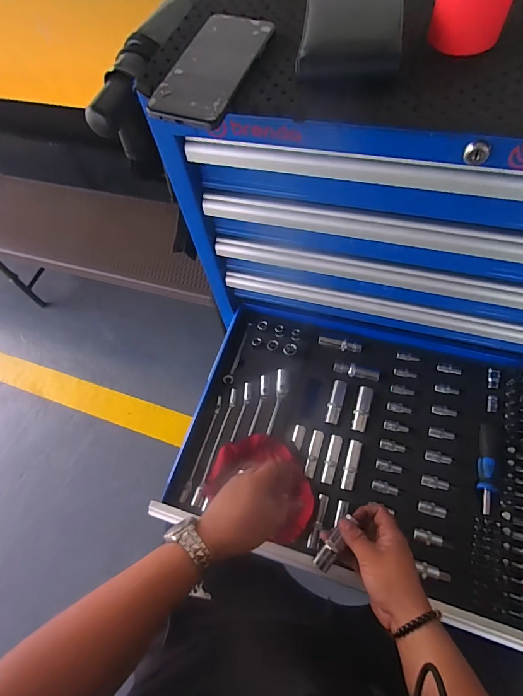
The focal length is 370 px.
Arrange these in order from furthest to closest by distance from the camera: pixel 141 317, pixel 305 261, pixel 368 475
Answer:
pixel 141 317 > pixel 305 261 > pixel 368 475

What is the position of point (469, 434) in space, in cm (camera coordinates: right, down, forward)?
(32.8, 13.7, 57.7)

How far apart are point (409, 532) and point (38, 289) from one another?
5.049 feet

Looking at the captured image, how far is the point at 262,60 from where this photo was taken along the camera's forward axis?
386mm

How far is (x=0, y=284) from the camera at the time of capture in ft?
5.309

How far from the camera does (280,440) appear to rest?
602 mm

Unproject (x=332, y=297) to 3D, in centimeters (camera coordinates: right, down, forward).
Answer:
(14.2, -9.8, 74.3)

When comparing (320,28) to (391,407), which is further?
(391,407)

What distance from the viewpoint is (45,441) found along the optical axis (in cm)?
129.8

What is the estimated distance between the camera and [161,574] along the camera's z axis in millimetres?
379

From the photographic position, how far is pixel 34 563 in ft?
3.806

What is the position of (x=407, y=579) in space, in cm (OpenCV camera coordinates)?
(16.4, 26.1, 40.4)

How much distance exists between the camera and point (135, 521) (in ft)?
3.840

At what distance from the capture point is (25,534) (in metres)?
1.185

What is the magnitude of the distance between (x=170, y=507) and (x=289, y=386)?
0.896ft

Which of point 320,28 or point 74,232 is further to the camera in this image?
point 74,232

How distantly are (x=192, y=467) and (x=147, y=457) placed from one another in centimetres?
70.8

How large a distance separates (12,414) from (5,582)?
1.829 ft

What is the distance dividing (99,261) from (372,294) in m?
0.864

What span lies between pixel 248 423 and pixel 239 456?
0.060 meters

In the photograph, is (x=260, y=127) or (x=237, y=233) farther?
(x=237, y=233)

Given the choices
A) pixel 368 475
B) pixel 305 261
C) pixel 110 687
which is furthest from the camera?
pixel 305 261

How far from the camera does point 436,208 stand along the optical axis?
556 millimetres
